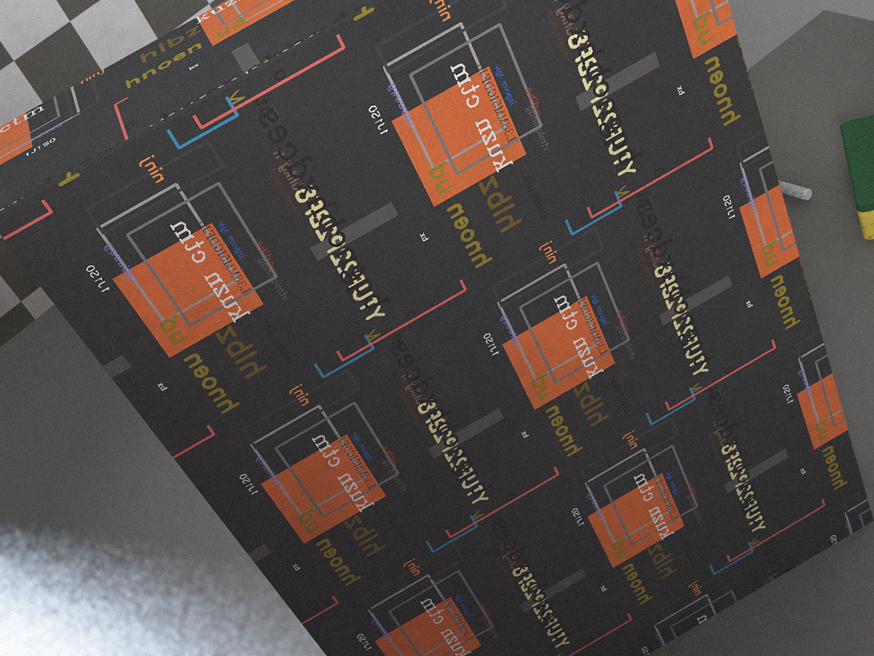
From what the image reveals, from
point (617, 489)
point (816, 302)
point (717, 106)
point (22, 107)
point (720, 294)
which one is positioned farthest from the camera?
point (22, 107)

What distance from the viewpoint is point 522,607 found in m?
0.446

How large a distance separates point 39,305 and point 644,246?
2.106ft

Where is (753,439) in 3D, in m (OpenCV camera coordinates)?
(0.110, 0.039, 0.441)

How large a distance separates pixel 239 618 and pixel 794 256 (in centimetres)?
31.6

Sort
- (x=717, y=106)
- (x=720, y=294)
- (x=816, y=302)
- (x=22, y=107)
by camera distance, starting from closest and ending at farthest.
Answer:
(x=717, y=106) → (x=720, y=294) → (x=816, y=302) → (x=22, y=107)

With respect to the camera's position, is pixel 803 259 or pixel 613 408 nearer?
pixel 613 408

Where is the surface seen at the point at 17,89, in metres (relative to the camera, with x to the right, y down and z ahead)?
(-0.286, -0.162, 0.862)

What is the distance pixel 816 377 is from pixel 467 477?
0.421 ft

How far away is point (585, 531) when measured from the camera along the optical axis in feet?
1.434

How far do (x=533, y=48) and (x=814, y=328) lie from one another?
0.501ft

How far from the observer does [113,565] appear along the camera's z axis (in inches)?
25.53

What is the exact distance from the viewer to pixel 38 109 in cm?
35.2

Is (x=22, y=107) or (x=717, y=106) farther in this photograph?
(x=22, y=107)

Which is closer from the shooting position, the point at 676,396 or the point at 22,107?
the point at 676,396

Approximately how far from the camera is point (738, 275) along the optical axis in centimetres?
40.1

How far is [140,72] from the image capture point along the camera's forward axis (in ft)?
1.123

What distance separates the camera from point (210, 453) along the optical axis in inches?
14.50

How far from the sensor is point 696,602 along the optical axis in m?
0.476

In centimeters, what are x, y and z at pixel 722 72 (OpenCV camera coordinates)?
(8.1, -7.3, 36.0)

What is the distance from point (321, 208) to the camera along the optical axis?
34.0cm

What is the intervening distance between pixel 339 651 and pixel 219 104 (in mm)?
200

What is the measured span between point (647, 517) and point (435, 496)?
8.4cm
